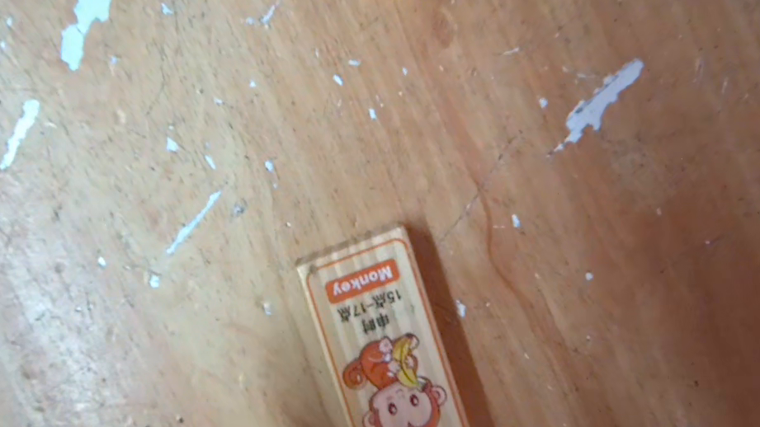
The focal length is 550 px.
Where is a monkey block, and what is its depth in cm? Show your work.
Location: (393, 383)
Endpoints: (332, 383), (442, 347)
Size in the image = √((442 - 332)² + (383 - 347)²) = 116 px
Physical size ≈ 3.0 cm
Distance = focal length · physical size / size in the image = 550 · 3.0 / 116 = 14.2 cm
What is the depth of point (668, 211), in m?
0.156
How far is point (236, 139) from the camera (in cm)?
15.3
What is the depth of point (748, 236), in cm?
15.7
